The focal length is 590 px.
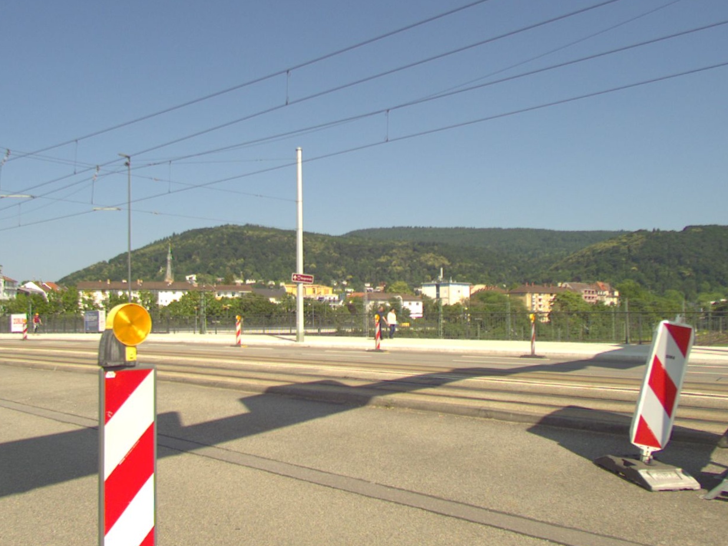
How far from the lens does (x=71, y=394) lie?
9555 millimetres

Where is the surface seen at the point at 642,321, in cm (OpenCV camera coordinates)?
(1119, 195, 2499)

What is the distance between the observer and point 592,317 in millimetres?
26032

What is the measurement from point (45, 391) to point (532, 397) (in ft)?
26.8

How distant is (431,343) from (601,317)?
731cm

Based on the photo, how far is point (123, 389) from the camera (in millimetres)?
10007

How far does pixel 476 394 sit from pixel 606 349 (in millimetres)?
16244

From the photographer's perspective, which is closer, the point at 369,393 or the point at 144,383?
the point at 369,393

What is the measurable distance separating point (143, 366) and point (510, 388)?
8.60m

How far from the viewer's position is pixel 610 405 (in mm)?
7735

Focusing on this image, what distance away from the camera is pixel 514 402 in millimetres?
8077

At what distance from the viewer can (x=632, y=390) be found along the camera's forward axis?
9.07 m

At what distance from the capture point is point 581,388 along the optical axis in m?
9.32

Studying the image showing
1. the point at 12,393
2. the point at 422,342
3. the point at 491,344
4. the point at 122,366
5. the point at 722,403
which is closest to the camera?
the point at 722,403

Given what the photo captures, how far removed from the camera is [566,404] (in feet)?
25.3

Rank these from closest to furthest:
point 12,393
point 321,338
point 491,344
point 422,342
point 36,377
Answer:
point 12,393, point 36,377, point 491,344, point 422,342, point 321,338

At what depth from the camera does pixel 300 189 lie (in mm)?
30224

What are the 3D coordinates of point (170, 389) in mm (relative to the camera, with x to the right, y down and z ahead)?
(-3421, 2004, 10026)

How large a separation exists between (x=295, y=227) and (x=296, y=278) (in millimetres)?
2617

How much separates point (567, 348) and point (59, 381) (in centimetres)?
1897

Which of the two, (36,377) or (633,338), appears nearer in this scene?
(36,377)

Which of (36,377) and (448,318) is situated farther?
(448,318)

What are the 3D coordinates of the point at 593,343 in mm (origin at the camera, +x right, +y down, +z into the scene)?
(9677, 2956, 26033)
